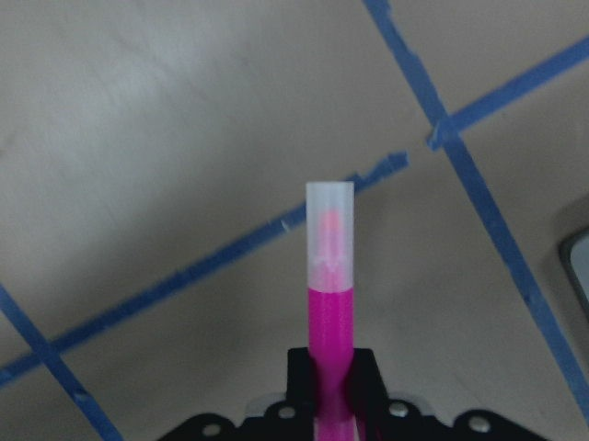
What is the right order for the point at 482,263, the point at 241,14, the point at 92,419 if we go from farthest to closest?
the point at 92,419, the point at 482,263, the point at 241,14

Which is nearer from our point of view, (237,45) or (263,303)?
(237,45)

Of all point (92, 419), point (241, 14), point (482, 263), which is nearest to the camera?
point (241, 14)

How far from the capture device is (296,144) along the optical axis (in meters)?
0.206

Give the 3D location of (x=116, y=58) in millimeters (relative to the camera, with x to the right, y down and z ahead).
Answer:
(-84, -76, 198)

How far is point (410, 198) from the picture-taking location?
212mm

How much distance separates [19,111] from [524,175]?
246 millimetres

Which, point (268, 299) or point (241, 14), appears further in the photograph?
point (268, 299)

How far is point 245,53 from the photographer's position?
0.648ft

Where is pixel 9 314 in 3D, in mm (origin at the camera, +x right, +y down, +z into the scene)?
(-154, 50, 227)

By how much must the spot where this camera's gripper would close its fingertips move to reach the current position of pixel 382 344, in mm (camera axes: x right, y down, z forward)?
(33, 8, 69)

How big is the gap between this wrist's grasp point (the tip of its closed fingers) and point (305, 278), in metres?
0.068

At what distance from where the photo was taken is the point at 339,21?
19.4cm

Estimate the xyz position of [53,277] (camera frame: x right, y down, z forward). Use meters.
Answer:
(-0.127, 0.029, 0.222)

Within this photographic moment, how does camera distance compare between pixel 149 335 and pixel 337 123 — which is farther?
pixel 149 335

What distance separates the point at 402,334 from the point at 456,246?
0.181ft

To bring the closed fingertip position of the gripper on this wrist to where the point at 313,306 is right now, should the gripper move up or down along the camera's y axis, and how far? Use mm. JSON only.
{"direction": "up", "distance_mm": 30}

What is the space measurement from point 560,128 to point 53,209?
0.251 meters

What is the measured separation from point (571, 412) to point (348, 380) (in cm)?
17.8

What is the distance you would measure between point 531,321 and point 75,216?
0.795 ft

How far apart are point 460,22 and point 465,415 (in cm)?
16.7

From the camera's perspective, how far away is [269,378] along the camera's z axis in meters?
0.234

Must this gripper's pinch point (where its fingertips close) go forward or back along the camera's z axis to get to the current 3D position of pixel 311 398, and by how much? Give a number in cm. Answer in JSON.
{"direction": "back", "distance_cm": 3.7}

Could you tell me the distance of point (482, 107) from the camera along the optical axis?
0.202 meters

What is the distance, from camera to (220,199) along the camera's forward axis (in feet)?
0.698

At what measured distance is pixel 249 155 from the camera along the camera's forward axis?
0.682 feet

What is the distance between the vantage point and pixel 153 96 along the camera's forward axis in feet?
0.662
